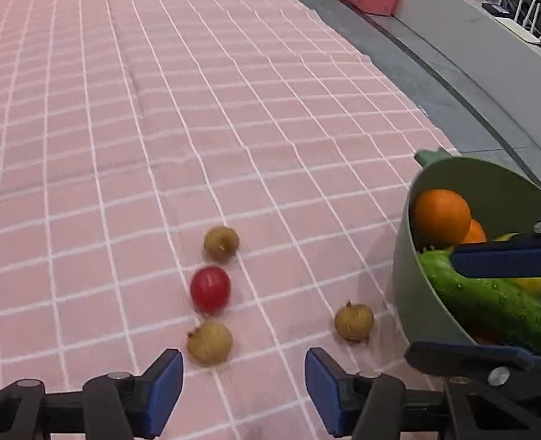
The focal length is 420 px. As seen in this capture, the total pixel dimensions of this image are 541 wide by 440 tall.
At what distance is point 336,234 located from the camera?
33.8 centimetres

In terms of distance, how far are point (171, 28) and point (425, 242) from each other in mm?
468

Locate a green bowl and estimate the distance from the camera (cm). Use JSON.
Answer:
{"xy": [408, 288], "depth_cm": 24.2}

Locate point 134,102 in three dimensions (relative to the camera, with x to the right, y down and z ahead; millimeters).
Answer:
(-143, -128, 415)

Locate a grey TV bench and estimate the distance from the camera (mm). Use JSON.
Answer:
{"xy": [519, 54], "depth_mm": 1347}

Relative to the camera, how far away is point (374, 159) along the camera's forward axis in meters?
0.415

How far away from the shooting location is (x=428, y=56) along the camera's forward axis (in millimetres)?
1673

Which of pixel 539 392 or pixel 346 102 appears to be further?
pixel 346 102

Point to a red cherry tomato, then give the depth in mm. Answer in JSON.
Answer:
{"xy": [210, 289], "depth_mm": 262}

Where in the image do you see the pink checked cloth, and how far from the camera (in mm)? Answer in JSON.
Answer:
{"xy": [129, 138], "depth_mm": 373}

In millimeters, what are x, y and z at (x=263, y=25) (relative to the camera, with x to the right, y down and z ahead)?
(-7, -304, 598)

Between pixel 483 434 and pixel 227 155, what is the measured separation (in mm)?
339

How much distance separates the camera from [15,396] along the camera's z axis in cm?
7.8

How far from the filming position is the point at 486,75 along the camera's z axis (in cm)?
154.2

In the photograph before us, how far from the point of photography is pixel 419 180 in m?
0.282

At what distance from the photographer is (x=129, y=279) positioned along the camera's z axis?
0.910ft

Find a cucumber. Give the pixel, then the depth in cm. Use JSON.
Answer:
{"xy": [502, 311], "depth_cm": 21.5}

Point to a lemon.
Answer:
(530, 284)

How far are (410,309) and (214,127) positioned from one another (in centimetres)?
25.9

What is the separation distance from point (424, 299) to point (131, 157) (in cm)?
27.1

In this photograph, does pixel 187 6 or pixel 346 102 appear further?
pixel 187 6

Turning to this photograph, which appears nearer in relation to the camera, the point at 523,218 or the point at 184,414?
the point at 184,414

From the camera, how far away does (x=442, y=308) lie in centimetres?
20.7
